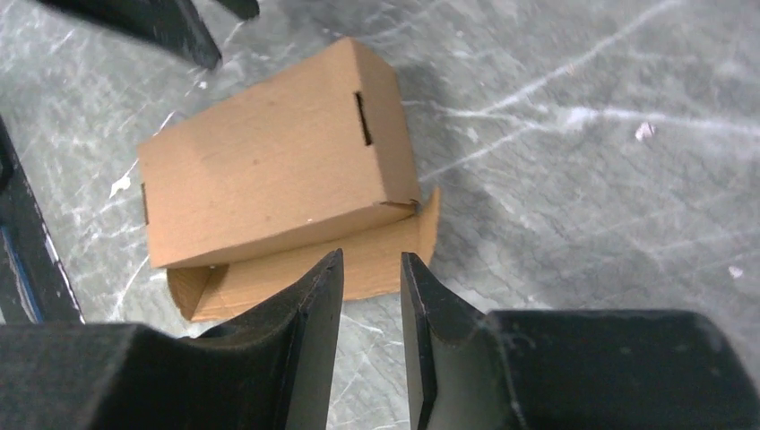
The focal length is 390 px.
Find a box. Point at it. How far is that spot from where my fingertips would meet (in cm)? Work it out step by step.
Where the fingertips would meet: at (371, 262), depth ≈ 14.9 cm
Box: at (280, 184), depth ≈ 22.0 cm
Forward = object depth − fingertip depth = 22.0 − 14.9 = 7.1 cm
Right of the fingertips ≈ -5.4 cm
Down from the fingertips ≈ -3.5 cm
Total distance = √(forward² + right² + down²) = √(7.1² + (-5.4)² + (-3.5)²) = 9.6 cm
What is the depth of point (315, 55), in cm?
21.2
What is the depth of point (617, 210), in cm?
19.7
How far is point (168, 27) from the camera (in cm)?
19.0
